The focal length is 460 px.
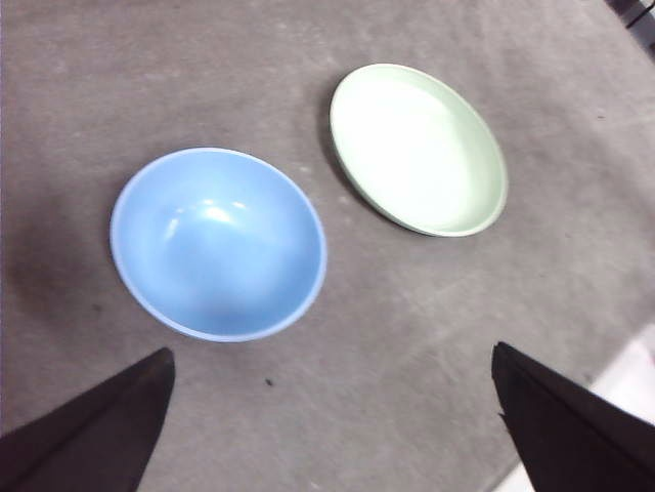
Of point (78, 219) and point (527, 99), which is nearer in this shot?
point (78, 219)

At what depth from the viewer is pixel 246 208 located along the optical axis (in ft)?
1.17

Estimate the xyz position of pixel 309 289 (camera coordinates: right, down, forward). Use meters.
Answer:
(-0.017, 0.029, 0.316)

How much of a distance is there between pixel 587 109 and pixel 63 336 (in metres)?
0.71

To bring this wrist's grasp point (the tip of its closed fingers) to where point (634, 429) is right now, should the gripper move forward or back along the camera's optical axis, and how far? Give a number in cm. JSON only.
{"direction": "back", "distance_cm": 4.4}

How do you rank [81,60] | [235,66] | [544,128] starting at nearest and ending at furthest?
[81,60]
[235,66]
[544,128]

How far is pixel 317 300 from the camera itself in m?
0.37

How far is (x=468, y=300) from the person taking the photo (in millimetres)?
437

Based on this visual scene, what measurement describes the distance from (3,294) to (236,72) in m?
0.27

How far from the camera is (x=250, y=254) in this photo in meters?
0.35

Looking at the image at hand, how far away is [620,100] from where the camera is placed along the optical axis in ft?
2.40

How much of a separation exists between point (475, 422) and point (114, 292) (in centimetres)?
29.7

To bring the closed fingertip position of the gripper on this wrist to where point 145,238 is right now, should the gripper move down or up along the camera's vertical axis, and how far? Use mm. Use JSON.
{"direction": "up", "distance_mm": 35}

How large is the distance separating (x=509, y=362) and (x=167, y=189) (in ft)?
0.89

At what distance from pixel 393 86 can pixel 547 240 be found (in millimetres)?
240

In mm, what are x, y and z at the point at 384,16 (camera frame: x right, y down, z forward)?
(60, -279, 567)

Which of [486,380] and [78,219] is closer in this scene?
[78,219]

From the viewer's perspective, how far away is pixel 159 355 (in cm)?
11.5

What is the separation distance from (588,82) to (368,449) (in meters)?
0.66

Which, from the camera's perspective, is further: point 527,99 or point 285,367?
point 527,99

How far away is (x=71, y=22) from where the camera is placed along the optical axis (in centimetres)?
38.4

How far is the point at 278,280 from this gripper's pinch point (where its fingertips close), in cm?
22.2

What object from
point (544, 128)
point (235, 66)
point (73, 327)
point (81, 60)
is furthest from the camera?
point (544, 128)

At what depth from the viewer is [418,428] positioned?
0.36 m

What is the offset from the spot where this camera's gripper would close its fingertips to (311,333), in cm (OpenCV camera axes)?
(-1.9, 3.8, 23.7)

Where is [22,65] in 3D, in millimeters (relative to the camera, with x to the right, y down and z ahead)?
(-237, -137, 351)

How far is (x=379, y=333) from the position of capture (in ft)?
1.26
